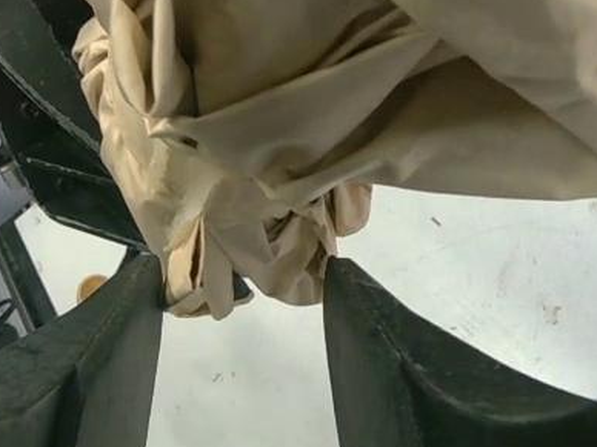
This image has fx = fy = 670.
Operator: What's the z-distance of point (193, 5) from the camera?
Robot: Close to 80 millimeters.
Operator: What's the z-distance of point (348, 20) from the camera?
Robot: Close to 78 millimeters.
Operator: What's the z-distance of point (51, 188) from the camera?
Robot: Close to 213 millimeters.
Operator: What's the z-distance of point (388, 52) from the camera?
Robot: Close to 80 millimeters.
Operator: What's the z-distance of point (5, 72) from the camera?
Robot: Close to 190 millimeters.
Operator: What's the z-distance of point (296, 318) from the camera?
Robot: Close to 604 millimeters.
